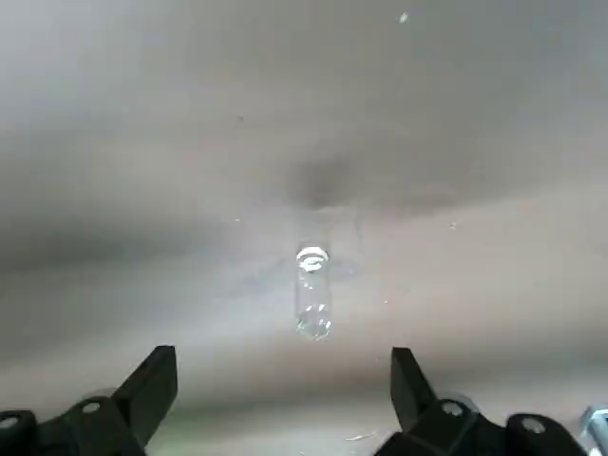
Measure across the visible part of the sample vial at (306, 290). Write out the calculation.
Physical size ≈ 3.1 cm
Edge pixels: (294, 290), (330, 290)
Size in pixels = 330 - 294 = 36 px
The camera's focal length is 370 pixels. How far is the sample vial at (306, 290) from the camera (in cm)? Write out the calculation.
Depth = focal length · physical size / size in pixels = 370 · 3.1 / 36 = 31.9 cm
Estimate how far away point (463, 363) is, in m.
0.406
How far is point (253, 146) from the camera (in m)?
0.233
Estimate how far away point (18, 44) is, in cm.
19.2
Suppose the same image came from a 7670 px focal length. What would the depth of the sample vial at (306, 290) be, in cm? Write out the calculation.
Depth = focal length · physical size / size in pixels = 7670 · 3.1 / 36 = 660.5 cm
